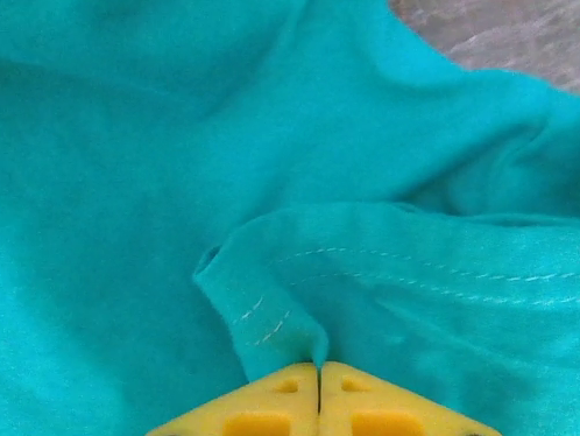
The distance between the lens and the surface at (301, 78) is 12 centimetres.
The surface at (301, 78) lies at a distance from the surface at (267, 210) of about 4 centimetres.
Relative to the camera, the surface at (186, 338) sits at a depth of 12 centimetres.
In this image, the depth of the surface at (267, 210) is roughly 12 centimetres.
Relative to the camera, the surface at (104, 423) sits at a depth of 13 centimetres.
The surface at (174, 368) is at a depth of 12 centimetres.
